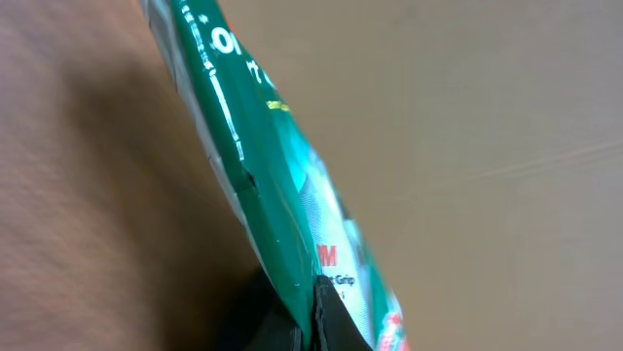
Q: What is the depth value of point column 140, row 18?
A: Approx. 23.7 cm
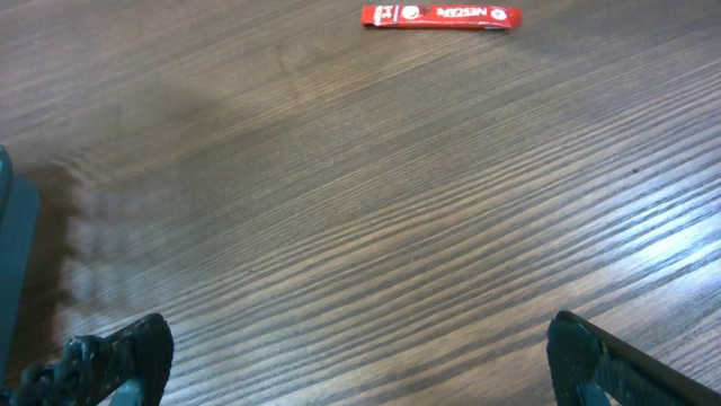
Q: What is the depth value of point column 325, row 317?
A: Approx. 23.1 cm
